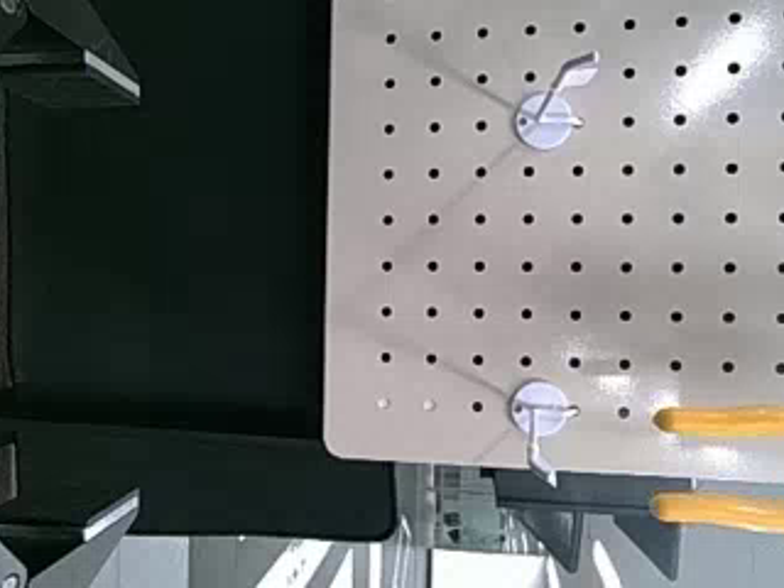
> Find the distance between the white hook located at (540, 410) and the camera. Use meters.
0.319 m
